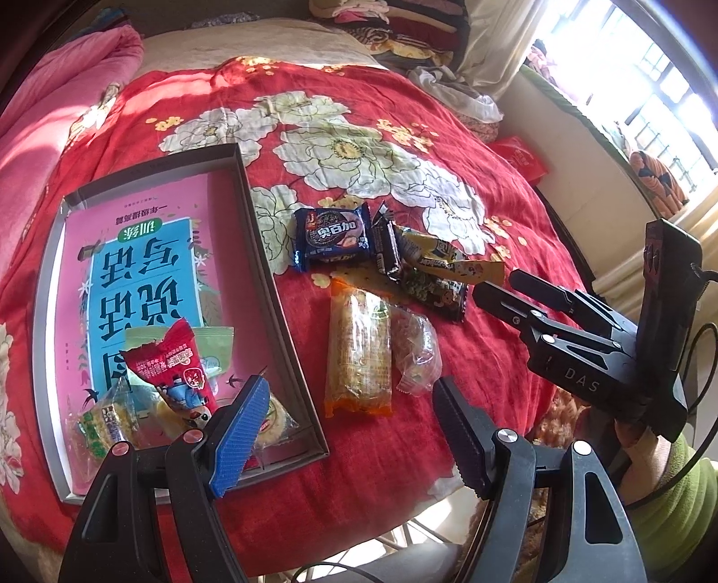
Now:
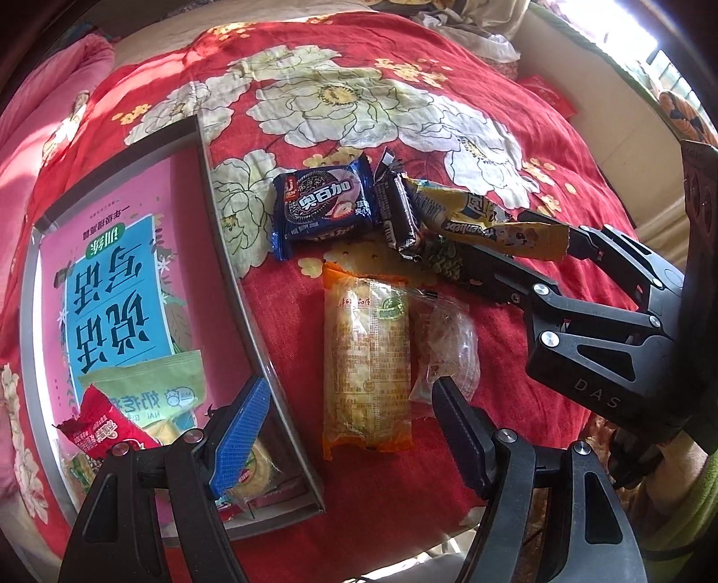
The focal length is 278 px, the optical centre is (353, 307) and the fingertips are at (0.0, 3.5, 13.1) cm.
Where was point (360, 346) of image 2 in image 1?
[358, 334]
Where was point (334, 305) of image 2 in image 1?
[339, 306]
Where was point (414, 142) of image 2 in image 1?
[402, 198]
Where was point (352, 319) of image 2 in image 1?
[353, 315]
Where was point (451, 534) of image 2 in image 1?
[423, 503]
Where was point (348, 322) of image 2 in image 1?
[350, 317]
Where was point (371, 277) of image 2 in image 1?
[366, 290]
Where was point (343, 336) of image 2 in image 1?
[347, 326]
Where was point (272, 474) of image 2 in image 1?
[287, 424]
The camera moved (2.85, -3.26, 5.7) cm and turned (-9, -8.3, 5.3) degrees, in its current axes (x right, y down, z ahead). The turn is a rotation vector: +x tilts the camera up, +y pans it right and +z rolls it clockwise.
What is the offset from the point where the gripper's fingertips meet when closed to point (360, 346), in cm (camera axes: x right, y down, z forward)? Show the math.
Match in image 1: (358, 334)
Lens distortion: small
With the camera's turn undone = (358, 334) rotated by (9, 8.3, -5.3) degrees = (399, 288)
Shift in y = 288 - 346 = -58 px
Pixels from centre = 288 - 307 = -19 px
Depth = (focal length * move down - pixels from centre * move ahead) / shift = (278 * (-3.26) - (-19) * 5.7) / (-58) = (-906.28 - (-108.3)) / (-58) = -797.98 / (-58) = 13.8 cm
Right of the camera = (x - centre x) * depth / focal length = (360 - 353) * 13.8 / 278 = 0.3 cm
Down from the camera = (y - centre y) * depth / focal length = (346 - 307) * 13.8 / 278 = 1.9 cm
From the fingertips = (right, down, depth) - fingertips = (0.3, 1.9, 13.8) - (0.0, 3.5, 13.1) = (0.3, -1.6, 0.7) cm
Between the fingers? maybe
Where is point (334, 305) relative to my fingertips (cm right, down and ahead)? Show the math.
Match in image 1: (339, 306)
Lens distortion: small
With the camera's turn undone = (339, 306) rotated by (9, 8.3, -5.3) degrees = (377, 261)
Shift in y = 261 - 305 = -44 px
Pixels from centre = 261 - 307 = -46 px
Depth = (focal length * move down - pixels from centre * move ahead) / shift = (278 * (-3.26) - (-46) * 5.7) / (-44) = (-906.28 - (-262.2)) / (-44) = -644.08 / (-44) = 14.6 cm
Right of the camera = (x - centre x) * depth / focal length = (334 - 353) * 14.6 / 278 = -1.0 cm
Down from the camera = (y - centre y) * depth / focal length = (305 - 307) * 14.6 / 278 = -0.1 cm
From the fingertips = (right, down, depth) - fingertips = (-1.0, -0.1, 14.6) - (0.0, 3.5, 13.1) = (-1.0, -3.6, 1.5) cm
Between the fingers? no
